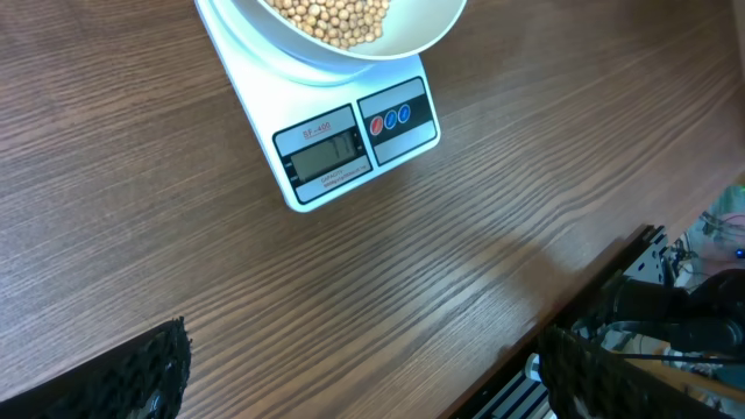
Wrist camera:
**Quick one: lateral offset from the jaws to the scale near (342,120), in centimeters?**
Left: 2.2 cm

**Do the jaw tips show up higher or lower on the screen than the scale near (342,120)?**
Lower

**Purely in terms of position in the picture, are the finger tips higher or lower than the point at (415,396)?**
Higher

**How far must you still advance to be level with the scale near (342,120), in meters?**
0.214 m

